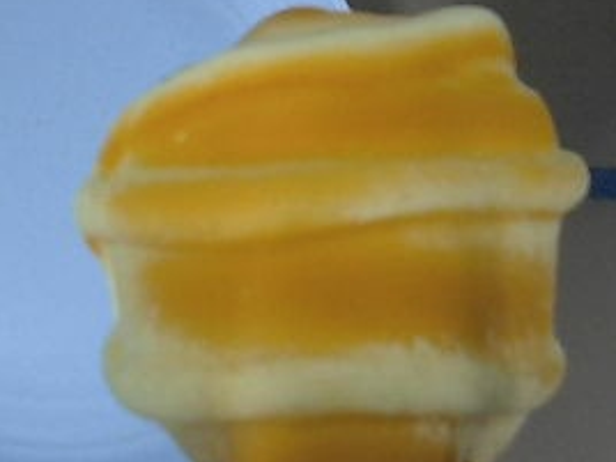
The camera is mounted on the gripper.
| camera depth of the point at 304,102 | 14.0 centimeters |
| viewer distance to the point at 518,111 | 14.3 centimeters |
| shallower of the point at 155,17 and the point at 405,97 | the point at 405,97 |
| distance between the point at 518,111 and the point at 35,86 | 20.9 centimeters |
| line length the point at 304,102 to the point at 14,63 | 20.0 centimeters |
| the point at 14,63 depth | 31.6 centimeters |
